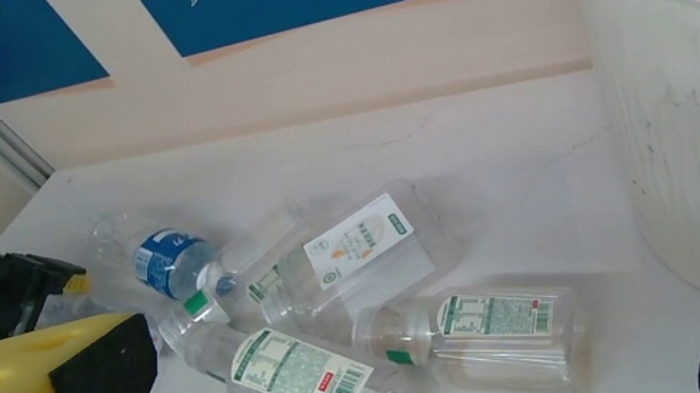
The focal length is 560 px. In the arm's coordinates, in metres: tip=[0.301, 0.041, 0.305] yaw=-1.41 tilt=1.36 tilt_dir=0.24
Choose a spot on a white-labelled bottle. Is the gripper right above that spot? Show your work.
White-labelled bottle: pixel (309, 385)
Where the gripper would land: below the image
Offset right in the image ≈ -0.162 m
Offset up in the image ≈ 0.129 m
Image right, in the arm's axes = (cos(yaw), sin(yaw)) = (cos(-1.41), sin(-1.41)) = (0.160, -0.987)
Image up, in the arm's axes = (-sin(yaw), cos(yaw)) = (0.987, 0.160)
Move = offset right · image right + offset up · image up = -0.162 · (0.160, -0.987) + 0.129 · (0.987, 0.160) = (0.101, 0.181) m
Target = tip + move = (0.301, 0.041) + (0.101, 0.181) = (0.402, 0.222) m
Length of the move = √(0.101² + 0.181²) = 0.207 m
Lined up (within 0.02 m)? 0.207 ≥ 0.02, so no
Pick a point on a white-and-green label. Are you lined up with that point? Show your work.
White-and-green label: pixel (467, 315)
Where the gripper would land: below the image
Offset right in the image ≈ -0.053 m
Offset up in the image ≈ 0.163 m
Image right, in the arm's axes = (cos(yaw), sin(yaw)) = (cos(-1.41), sin(-1.41)) = (0.160, -0.987)
Image up, in the arm's axes = (-sin(yaw), cos(yaw)) = (0.987, 0.160)
Move = offset right · image right + offset up · image up = -0.053 · (0.160, -0.987) + 0.163 · (0.987, 0.160) = (0.152, 0.078) m
Target = tip + move = (0.301, 0.041) + (0.152, 0.078) = (0.453, 0.119) m
Length of the move = √(0.152² + 0.078²) = 0.171 m
Lined up (within 0.02 m)? 0.171 ≥ 0.02, so no
